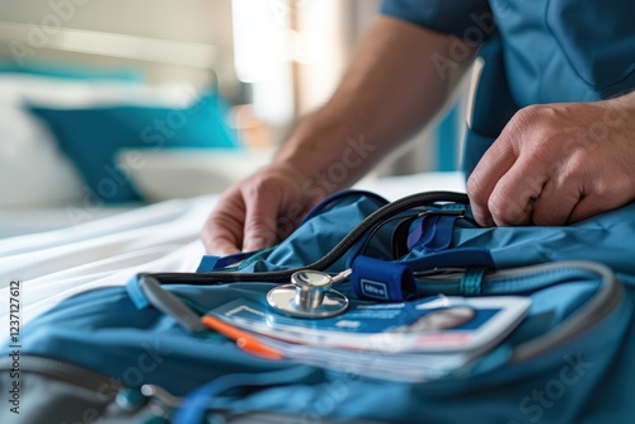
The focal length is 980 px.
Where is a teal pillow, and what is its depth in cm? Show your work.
Pixel: (133, 132)
Edge pixels: (62, 147), (225, 125)
Apparent size = √((225 − 62)² + (147 − 125)²) = 164 px
True size ≈ 36.0 cm
Distance = focal length × true size / apparent size = 980 × 36.0 / 164 = 215.1 cm
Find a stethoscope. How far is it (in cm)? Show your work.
Pixel: (310, 295)
Edge pixels: (267, 300), (346, 296)
Apparent size = √((346 − 267)² + (300 − 296)²) = 79 px
True size ≈ 5.5 cm
Distance = focal length × true size / apparent size = 980 × 5.5 / 79 = 68.2 cm
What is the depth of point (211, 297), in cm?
70.0
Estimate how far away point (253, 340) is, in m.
0.623
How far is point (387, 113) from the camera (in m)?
1.251
